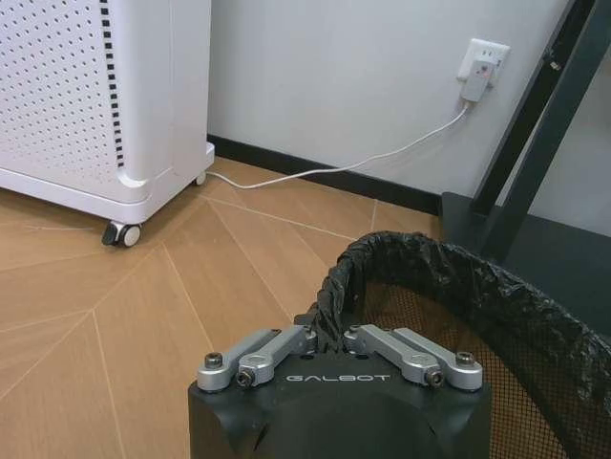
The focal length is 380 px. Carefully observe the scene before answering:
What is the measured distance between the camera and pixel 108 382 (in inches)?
19.31

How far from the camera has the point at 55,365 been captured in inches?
19.52

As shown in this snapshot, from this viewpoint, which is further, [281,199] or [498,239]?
[281,199]

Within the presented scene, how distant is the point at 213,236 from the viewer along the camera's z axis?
790 mm

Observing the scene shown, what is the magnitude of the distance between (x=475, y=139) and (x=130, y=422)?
91.1cm

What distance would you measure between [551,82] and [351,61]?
1.386 ft

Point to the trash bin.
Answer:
(448, 273)

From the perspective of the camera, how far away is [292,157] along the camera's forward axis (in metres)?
1.056

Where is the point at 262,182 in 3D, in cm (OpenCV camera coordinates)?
(-11.8, -14.3, 102.4)

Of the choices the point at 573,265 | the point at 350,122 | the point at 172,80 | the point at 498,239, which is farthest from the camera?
the point at 350,122

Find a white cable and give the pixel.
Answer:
[326, 170]

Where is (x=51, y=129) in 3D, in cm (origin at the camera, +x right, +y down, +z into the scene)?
(-41.2, -17.0, 60.4)

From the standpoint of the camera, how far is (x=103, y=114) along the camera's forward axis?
56.8 cm

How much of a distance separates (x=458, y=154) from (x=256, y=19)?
0.597 metres

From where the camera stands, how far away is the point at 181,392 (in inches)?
19.48

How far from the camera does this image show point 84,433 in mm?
436

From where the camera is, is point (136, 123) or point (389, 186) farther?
point (389, 186)

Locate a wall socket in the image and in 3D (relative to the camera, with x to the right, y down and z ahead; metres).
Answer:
(488, 51), at (0.398, -0.400, 0.811)

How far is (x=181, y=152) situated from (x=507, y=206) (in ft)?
2.071

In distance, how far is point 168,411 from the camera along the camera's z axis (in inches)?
18.69
